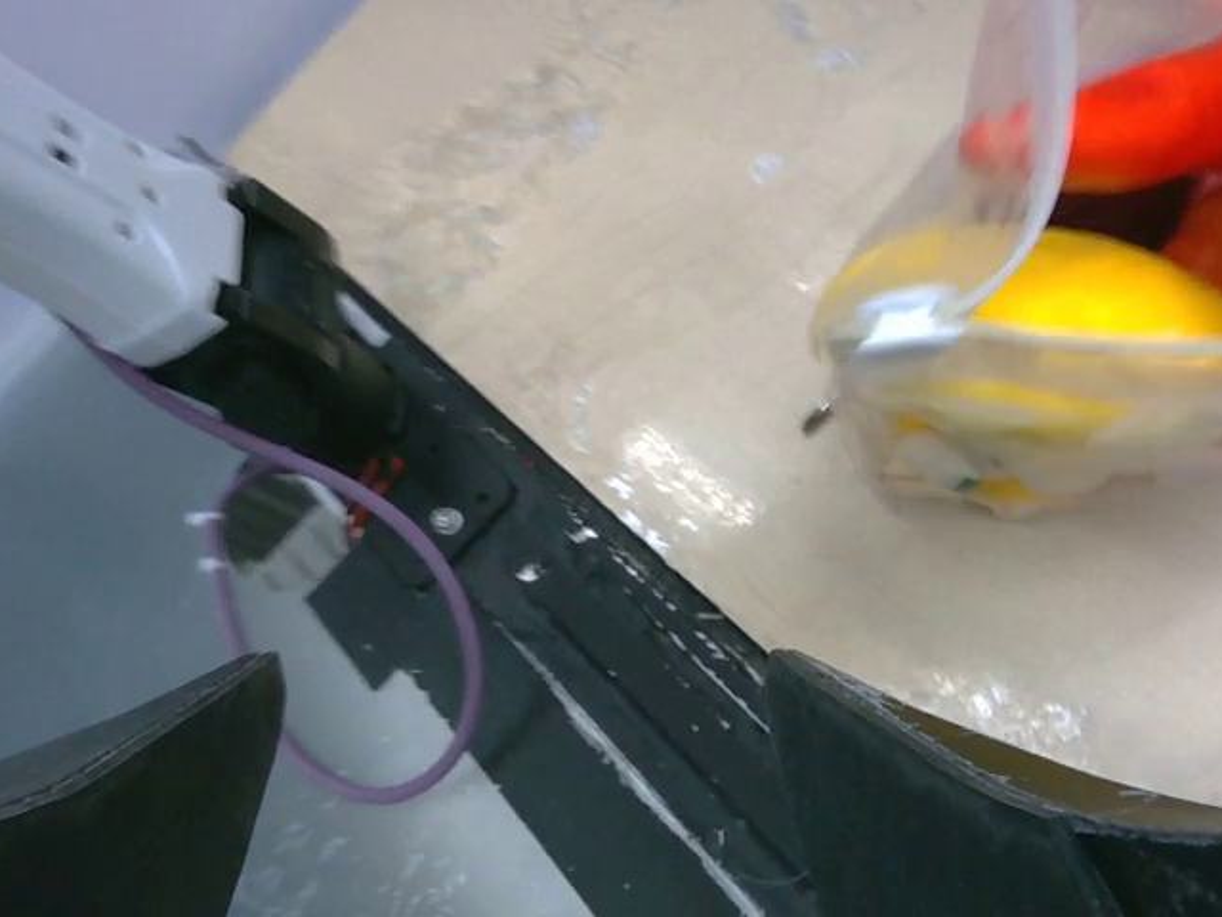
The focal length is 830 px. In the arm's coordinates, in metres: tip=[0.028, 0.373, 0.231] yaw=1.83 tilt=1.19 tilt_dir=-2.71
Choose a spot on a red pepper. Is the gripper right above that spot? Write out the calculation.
Red pepper: at (1203, 109)
Spot straight below the gripper: (735, 762)
Gap right in the picture ≈ 0.146 m
Gap up in the picture ≈ 0.118 m
Picture right, in the arm's axes = (cos(yaw), sin(yaw)) = (cos(1.83), sin(1.83)) = (-0.256, 0.967)
Picture up, in the arm's axes = (-sin(yaw), cos(yaw)) = (-0.967, -0.256)
Move = gap right × picture right + gap up × picture up = 0.146 × (-0.256, 0.967) + 0.118 × (-0.967, -0.256) = (-0.151, 0.111) m
Goal = tip + move = (0.028, 0.373) + (-0.151, 0.111) = (-0.123, 0.484) m
Distance to move = √((-0.151)² + 0.111²) = 0.187 m
Lined up (within 0.02 m)? 0.187 ≥ 0.02, so no
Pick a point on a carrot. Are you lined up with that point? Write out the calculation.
Carrot: at (1203, 247)
Spot straight below the gripper: (735, 762)
Gap right in the picture ≈ 0.152 m
Gap up in the picture ≈ 0.106 m
Picture right, in the arm's axes = (cos(yaw), sin(yaw)) = (cos(1.83), sin(1.83)) = (-0.256, 0.967)
Picture up, in the arm's axes = (-sin(yaw), cos(yaw)) = (-0.967, -0.256)
Move = gap right × picture right + gap up × picture up = 0.152 × (-0.256, 0.967) + 0.106 × (-0.967, -0.256) = (-0.141, 0.120) m
Goal = tip + move = (0.028, 0.373) + (-0.141, 0.120) = (-0.113, 0.493) m
Distance to move = √((-0.141)² + 0.120²) = 0.185 m
Lined up (within 0.02 m)? 0.185 ≥ 0.02, so no
